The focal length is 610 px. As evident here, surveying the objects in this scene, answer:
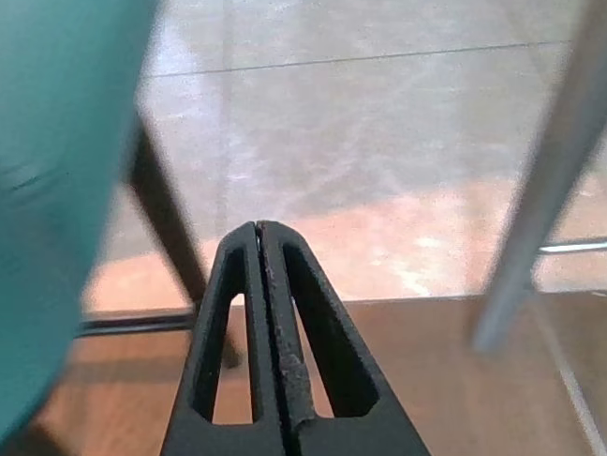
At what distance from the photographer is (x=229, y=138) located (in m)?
1.133

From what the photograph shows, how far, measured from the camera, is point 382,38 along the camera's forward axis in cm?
132.7

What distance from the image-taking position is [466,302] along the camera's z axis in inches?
34.55

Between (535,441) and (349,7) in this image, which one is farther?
(349,7)

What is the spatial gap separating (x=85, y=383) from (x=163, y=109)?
0.618 m

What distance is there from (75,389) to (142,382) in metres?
0.094

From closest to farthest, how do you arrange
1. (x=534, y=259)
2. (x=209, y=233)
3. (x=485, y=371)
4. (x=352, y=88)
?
(x=534, y=259) < (x=485, y=371) < (x=209, y=233) < (x=352, y=88)

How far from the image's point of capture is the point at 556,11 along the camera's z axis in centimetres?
135.4

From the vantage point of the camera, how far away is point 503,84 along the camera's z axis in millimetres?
1206

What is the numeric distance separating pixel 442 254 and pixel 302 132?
1.188 ft

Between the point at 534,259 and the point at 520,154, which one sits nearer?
the point at 534,259

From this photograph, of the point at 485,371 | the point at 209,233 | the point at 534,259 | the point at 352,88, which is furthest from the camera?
the point at 352,88

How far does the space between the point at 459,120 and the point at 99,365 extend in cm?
75.7

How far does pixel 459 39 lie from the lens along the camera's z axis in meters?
1.306

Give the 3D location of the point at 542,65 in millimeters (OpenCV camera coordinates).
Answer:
(446, -307, 1239)

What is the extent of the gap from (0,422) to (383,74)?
3.789 feet

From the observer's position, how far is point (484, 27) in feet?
4.363

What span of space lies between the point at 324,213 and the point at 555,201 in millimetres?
446

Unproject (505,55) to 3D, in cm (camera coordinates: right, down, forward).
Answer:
(38.5, -33.4, 126.4)

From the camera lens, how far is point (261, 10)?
4.708ft

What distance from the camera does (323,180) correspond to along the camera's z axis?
105.1 cm

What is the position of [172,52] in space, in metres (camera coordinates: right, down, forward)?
(-0.297, -0.394, 1.340)

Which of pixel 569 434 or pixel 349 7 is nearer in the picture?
pixel 569 434
